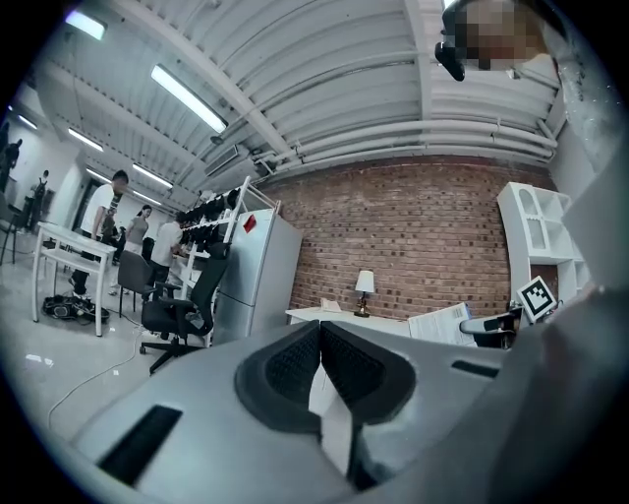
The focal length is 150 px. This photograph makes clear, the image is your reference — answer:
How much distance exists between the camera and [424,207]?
1243mm

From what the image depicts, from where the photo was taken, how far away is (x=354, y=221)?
1539 mm

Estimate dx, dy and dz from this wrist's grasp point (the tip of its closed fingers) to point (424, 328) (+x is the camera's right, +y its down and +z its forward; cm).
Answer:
(23.2, 12.3, 15.4)

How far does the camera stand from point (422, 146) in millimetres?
1230

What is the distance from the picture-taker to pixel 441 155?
49.58 inches

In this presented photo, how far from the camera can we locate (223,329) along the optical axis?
112.8 centimetres

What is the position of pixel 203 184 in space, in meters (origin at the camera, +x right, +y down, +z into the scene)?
(-2.844, -1.640, 3.058)

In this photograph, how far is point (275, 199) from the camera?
87.95 inches

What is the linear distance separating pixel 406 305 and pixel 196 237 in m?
2.538

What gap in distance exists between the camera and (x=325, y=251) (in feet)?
5.213

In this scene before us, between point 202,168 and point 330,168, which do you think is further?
point 202,168

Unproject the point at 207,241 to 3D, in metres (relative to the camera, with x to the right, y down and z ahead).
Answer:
(-1.176, -0.082, 1.402)

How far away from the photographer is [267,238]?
1.216 m

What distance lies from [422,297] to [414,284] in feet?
0.419

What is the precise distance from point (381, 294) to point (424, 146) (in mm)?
1655

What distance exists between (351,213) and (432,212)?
0.835 metres

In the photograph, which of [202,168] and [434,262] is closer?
[434,262]

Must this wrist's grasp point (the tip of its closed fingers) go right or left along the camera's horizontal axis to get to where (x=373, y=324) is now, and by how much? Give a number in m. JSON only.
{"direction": "right", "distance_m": 0.381}

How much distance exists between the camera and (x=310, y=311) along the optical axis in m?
1.054

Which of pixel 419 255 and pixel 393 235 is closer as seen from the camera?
pixel 419 255

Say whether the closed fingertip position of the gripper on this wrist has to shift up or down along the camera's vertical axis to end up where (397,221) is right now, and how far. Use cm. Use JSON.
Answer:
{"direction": "up", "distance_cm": 32.0}

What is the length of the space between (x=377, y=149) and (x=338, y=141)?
0.476 m

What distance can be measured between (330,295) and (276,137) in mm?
2191

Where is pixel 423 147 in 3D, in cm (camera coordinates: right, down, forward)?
(117.8, -112.6, 123.1)

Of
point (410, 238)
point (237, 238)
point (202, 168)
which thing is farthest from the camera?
point (202, 168)

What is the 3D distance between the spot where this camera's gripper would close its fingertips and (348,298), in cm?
133.3

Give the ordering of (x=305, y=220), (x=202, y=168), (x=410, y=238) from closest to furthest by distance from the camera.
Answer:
(x=410, y=238), (x=305, y=220), (x=202, y=168)
